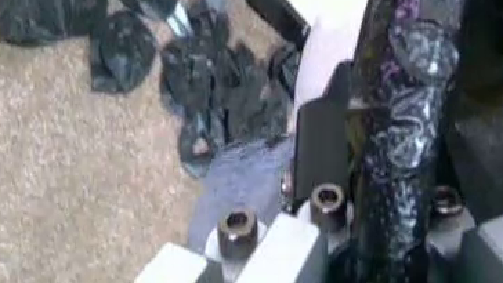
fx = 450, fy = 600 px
1. the depth at the garbage bag seen at (123, 46)?
approx. 46.5 cm
2. I need the width of the garbage bag seen at (123, 46).
approx. 6.7 cm
